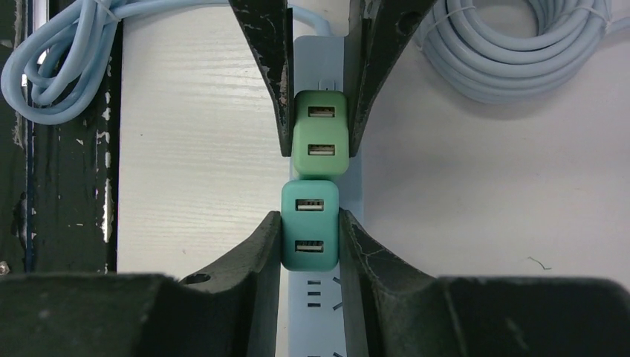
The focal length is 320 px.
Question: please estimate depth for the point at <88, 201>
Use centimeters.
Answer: 23.9

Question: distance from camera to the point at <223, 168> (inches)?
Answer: 9.2

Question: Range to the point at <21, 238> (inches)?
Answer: 9.4

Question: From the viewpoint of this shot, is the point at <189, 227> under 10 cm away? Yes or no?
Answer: No

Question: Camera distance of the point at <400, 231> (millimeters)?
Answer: 229

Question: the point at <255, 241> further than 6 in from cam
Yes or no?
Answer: No

